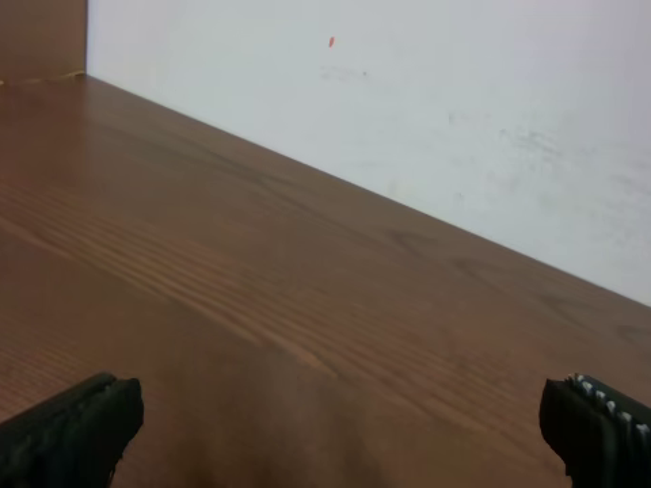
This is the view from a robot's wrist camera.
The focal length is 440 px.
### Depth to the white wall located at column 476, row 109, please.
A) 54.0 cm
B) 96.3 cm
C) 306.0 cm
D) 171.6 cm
A) 54.0 cm

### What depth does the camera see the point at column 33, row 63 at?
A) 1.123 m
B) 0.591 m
B) 0.591 m

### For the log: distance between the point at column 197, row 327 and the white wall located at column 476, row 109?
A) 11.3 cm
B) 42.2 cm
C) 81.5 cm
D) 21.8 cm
B) 42.2 cm

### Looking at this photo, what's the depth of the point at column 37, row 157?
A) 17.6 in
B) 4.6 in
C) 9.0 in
A) 17.6 in

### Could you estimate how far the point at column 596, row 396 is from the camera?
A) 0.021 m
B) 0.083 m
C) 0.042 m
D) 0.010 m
B) 0.083 m

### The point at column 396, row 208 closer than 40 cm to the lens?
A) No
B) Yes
A) No

